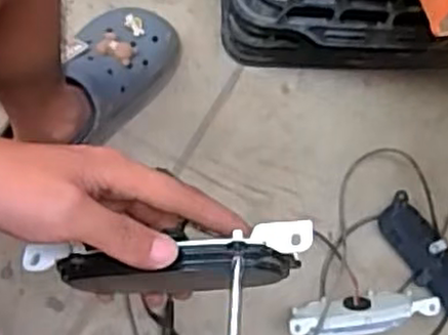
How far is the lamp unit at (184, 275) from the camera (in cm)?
37.8
